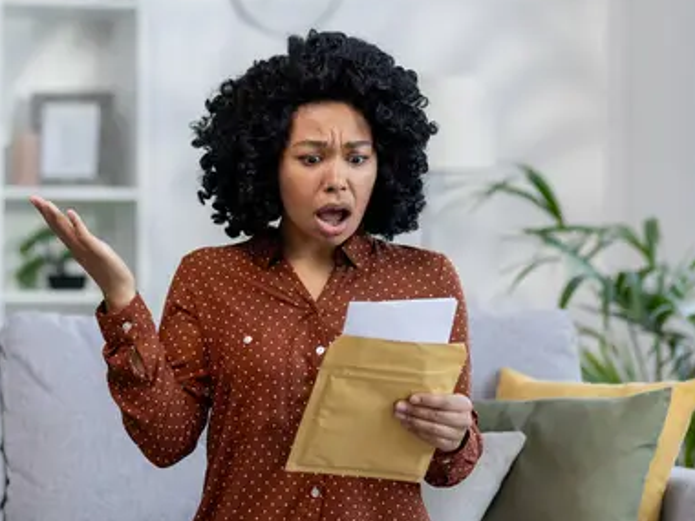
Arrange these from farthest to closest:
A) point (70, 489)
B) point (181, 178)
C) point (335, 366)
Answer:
1. point (181, 178)
2. point (70, 489)
3. point (335, 366)

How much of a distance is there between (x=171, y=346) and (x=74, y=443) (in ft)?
2.12

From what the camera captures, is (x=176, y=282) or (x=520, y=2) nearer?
(x=176, y=282)

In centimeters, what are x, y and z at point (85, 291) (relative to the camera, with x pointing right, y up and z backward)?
(-69, -8, -471)

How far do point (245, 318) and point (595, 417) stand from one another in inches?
28.7

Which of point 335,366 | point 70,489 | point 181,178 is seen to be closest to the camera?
point 335,366

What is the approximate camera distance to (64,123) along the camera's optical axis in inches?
190

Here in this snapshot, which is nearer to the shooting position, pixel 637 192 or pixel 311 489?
pixel 311 489

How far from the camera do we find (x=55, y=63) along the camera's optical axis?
4.90 metres

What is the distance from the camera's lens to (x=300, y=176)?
2.22 m

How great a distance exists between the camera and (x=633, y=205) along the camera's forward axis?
5125 millimetres

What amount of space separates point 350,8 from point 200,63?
0.47 m

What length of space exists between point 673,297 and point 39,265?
5.81 ft

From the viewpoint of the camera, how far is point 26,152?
4.76 m

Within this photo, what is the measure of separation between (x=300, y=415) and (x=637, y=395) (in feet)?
2.47

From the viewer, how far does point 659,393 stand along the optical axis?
2.78m

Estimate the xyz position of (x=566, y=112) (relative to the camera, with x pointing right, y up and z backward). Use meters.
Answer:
(0.64, 0.43, -5.23)

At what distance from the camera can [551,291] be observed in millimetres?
5193

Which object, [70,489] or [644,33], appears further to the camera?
[644,33]

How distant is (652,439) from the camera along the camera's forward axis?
2743mm

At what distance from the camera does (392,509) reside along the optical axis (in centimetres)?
224

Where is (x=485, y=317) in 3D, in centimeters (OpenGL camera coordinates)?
(24, -10, -306)

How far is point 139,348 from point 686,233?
2884 millimetres
